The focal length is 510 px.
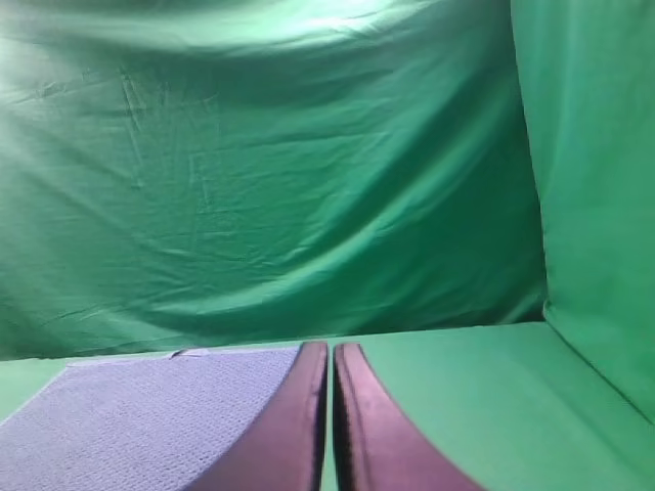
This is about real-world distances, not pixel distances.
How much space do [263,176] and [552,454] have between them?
504mm

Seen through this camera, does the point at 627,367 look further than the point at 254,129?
No

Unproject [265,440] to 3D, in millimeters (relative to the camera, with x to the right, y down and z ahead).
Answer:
(-9, 32, 78)

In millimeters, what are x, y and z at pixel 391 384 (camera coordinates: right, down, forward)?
(79, 182, 612)

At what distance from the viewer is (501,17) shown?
0.64m

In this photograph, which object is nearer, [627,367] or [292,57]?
[627,367]

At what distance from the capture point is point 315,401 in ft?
0.29

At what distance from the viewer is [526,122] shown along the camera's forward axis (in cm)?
66.2

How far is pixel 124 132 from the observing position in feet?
2.51

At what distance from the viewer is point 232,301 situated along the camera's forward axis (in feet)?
2.65

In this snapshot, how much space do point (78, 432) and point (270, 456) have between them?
0.65 metres

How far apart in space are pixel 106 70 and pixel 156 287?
1.115ft

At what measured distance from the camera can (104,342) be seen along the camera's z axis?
33.43 inches

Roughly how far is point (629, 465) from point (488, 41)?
1.631 feet

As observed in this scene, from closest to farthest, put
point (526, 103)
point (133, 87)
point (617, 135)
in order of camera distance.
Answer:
1. point (617, 135)
2. point (526, 103)
3. point (133, 87)

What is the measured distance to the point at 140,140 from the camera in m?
0.77

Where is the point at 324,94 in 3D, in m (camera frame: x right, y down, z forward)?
(-0.002, -0.194, 0.707)

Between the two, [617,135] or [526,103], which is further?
[526,103]

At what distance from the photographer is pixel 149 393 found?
0.68m

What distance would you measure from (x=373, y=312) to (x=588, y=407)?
0.33 m

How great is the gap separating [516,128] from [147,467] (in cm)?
60.2

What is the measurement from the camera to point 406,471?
7.0cm

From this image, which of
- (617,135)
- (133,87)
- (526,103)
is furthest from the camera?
(133,87)
